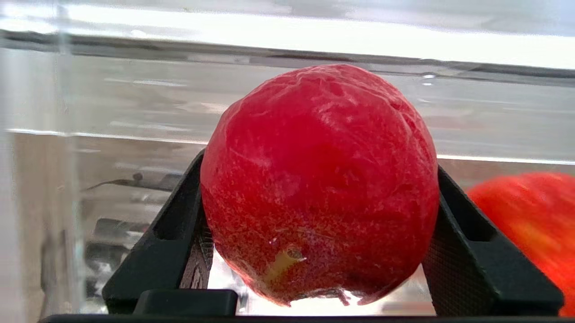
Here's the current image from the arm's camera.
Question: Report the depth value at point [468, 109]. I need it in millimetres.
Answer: About 224 mm.

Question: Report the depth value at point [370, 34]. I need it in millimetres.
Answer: About 195 mm.

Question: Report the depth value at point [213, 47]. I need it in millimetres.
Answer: About 201 mm.

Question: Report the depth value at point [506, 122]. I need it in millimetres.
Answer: About 224 mm.

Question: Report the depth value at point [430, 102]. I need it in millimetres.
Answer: About 221 mm.

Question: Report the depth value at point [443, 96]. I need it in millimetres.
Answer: About 220 mm.

